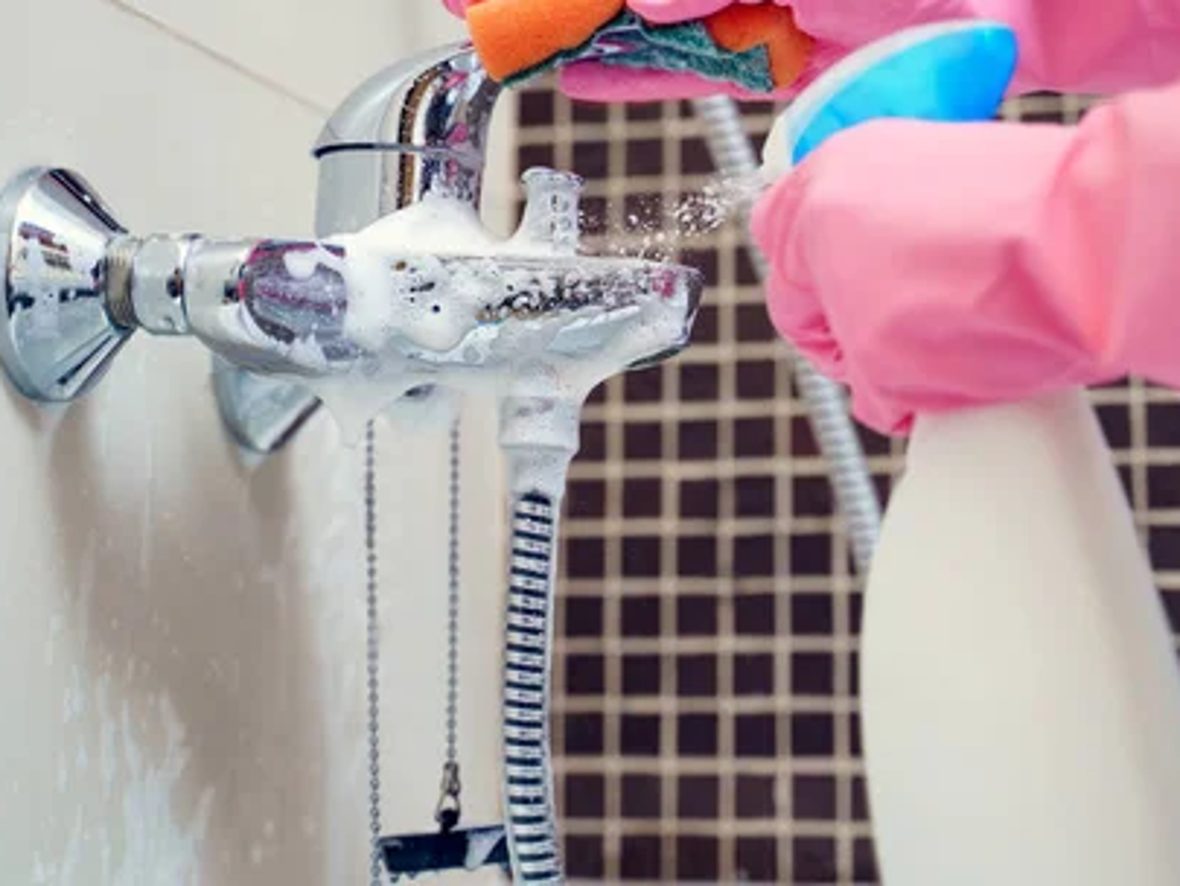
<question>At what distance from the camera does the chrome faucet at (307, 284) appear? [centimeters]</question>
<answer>70.8 centimeters</answer>
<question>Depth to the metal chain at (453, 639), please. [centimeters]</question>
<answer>84.1 centimeters</answer>
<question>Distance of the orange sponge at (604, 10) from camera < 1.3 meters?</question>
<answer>Yes</answer>
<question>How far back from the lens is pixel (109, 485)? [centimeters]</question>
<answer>74.0 centimeters</answer>
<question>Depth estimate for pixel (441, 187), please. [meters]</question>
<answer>0.749 meters</answer>
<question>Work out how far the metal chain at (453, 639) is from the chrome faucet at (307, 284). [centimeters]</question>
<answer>17.4 centimeters</answer>
